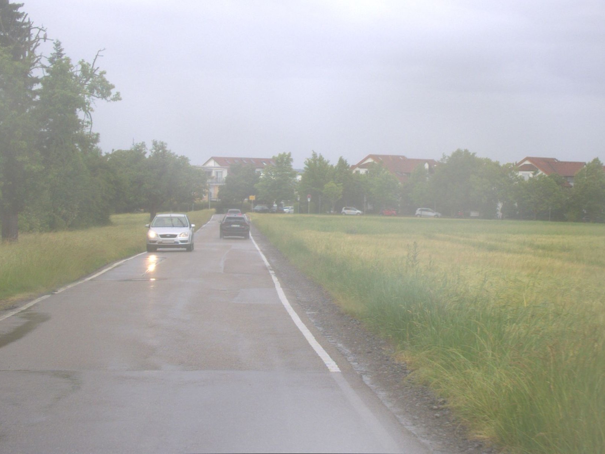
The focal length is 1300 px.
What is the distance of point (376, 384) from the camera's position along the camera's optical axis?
40.5 feet

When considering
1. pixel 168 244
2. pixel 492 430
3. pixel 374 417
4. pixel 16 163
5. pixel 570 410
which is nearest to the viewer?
pixel 570 410

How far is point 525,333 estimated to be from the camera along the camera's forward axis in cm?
1075

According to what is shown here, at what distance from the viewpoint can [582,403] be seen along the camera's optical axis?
7.84 metres

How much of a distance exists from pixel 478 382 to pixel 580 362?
136 cm

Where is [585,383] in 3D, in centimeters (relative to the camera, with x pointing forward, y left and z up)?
(842, -183, -101)

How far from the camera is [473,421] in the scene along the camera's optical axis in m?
9.52

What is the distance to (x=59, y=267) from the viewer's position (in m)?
27.4

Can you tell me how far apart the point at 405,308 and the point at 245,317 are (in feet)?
13.2

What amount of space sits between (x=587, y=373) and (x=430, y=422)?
5.92 feet

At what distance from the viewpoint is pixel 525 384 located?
8407 millimetres

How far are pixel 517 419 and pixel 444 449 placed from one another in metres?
0.65

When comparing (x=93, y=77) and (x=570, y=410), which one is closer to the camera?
(x=570, y=410)

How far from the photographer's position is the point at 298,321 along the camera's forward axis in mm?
18304

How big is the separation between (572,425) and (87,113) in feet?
126

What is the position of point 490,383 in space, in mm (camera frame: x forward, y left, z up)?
(9437, -1364, -1128)

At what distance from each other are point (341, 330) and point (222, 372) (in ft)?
15.3

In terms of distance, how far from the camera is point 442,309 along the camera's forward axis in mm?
14919

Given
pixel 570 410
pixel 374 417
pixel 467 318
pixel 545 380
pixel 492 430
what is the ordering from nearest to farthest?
pixel 570 410 < pixel 545 380 < pixel 492 430 < pixel 374 417 < pixel 467 318

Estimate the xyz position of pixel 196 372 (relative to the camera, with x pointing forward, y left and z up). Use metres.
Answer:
(12.66, 1.04, -1.41)

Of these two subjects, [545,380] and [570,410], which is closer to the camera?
[570,410]

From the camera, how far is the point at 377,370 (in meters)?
13.2
